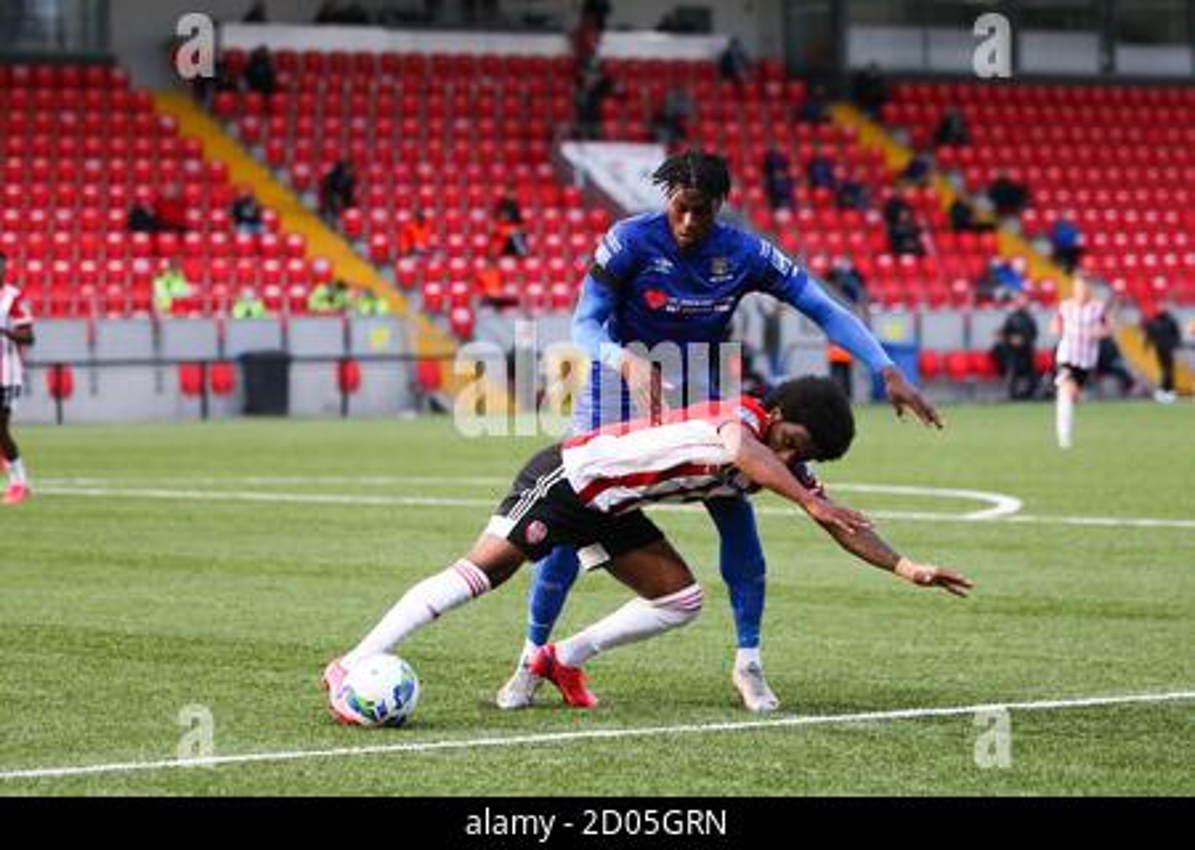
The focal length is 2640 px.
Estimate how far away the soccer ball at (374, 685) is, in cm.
985.2
